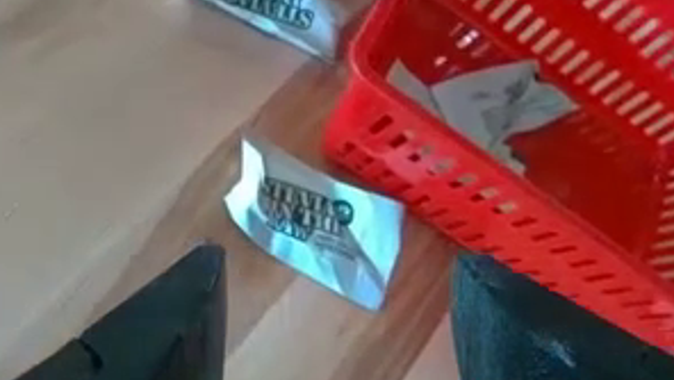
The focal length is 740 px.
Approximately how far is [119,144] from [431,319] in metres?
0.109

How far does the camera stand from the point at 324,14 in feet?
0.823

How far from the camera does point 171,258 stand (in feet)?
0.670

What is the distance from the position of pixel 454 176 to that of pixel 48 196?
0.371 feet

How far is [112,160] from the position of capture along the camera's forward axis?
0.206m

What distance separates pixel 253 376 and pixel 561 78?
170mm

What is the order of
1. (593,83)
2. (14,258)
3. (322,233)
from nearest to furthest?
(14,258), (322,233), (593,83)

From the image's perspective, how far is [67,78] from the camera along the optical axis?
0.209 meters

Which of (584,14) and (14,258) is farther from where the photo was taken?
(584,14)

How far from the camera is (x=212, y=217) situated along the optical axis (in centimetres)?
21.4

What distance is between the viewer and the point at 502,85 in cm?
27.8

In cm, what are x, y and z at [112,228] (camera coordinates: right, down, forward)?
(-6.2, 1.1, 20.0)

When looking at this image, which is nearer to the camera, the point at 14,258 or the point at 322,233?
the point at 14,258

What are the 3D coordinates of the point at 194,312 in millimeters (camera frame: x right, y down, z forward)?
(-16, 14, 83)

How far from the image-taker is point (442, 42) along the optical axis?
277 millimetres

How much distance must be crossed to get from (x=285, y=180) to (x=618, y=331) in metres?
0.153

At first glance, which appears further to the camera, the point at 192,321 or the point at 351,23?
the point at 351,23

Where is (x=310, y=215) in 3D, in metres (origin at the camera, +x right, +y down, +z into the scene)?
(-0.009, 0.007, 0.227)

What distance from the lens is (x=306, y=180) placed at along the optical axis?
0.231 meters

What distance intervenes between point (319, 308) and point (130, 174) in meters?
0.068

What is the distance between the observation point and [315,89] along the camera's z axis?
246 millimetres

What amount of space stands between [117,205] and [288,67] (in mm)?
76

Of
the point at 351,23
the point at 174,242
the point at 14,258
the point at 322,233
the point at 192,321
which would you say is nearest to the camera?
the point at 192,321
